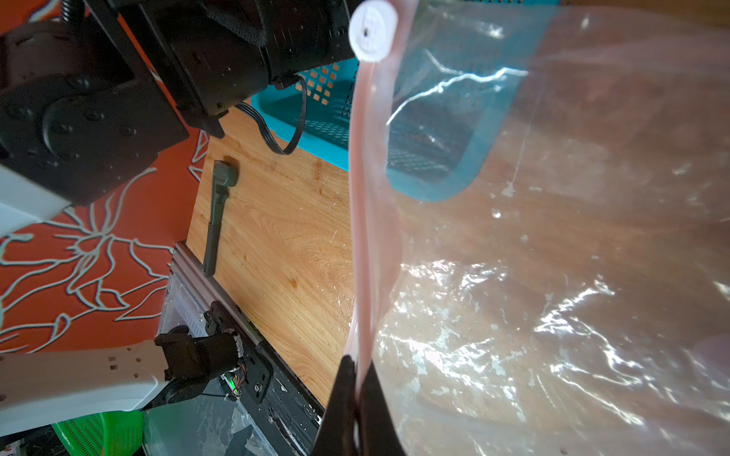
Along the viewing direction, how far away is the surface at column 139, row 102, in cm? 12.9 cm
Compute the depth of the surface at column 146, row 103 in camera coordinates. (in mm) 131 mm
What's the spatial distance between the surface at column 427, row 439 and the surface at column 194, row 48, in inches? 14.9 in
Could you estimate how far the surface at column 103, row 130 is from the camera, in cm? 12.4 cm
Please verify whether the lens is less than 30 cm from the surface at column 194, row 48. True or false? True
